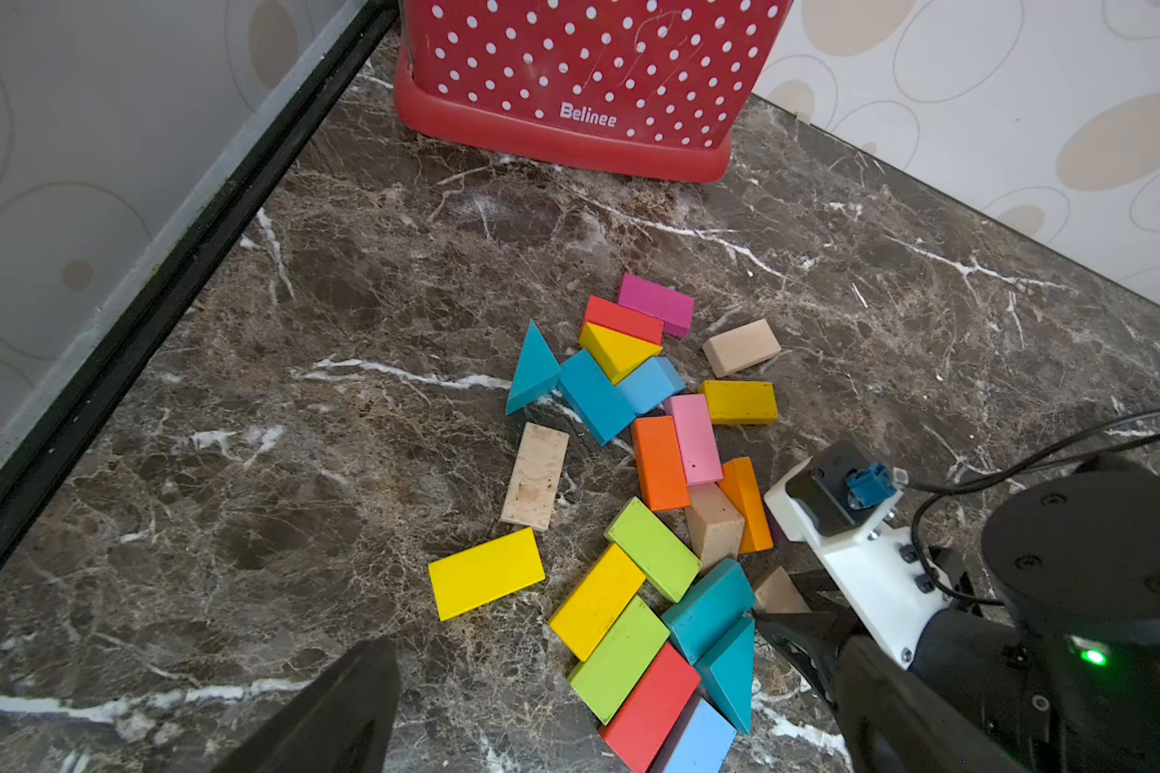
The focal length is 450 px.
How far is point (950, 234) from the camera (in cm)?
51.2
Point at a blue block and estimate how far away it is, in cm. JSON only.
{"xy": [606, 413], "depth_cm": 31.2}
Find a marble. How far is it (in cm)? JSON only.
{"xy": [298, 458], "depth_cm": 26.6}
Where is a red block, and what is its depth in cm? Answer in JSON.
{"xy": [637, 732], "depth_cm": 25.6}
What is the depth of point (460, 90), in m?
0.323
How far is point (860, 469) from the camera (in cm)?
21.2
